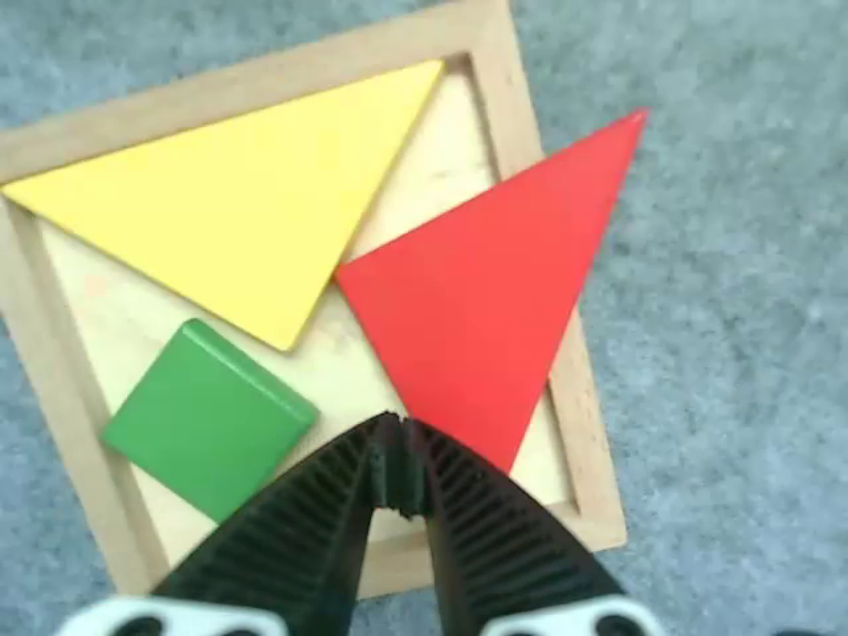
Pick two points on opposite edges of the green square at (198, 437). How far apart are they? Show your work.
Real size ≈ 3.5 cm
Edge pixels: (164, 484), (256, 361)
Size in pixels = √((256 − 164)² + (484 − 361)²) = 154 px
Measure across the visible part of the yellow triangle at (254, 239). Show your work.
Real size ≈ 4.8 cm
Edge pixels: (220, 122), (286, 348)
Size in pixels = √((286 − 220)² + (348 − 122)²) = 235 px
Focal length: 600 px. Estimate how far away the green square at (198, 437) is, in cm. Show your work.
Distance = focal length × real size ÷ size in pixels = 600 × 3.5 ÷ 154 = 13.6 cm
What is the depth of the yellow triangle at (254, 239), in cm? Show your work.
Distance = focal length × real size ÷ size in pixels = 600 × 4.8 ÷ 235 = 12.3 cm
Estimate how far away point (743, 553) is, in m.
0.14
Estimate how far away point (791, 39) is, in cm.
12.2
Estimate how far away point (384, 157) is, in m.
0.12
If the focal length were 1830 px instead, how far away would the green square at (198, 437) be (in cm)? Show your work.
Distance = focal length × real size ÷ size in pixels = 1830 × 3.5 ÷ 154 = 41.6 cm
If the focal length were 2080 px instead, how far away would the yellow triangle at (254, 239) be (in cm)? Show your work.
Distance = focal length × real size ÷ size in pixels = 2080 × 4.8 ÷ 235 = 42.5 cm
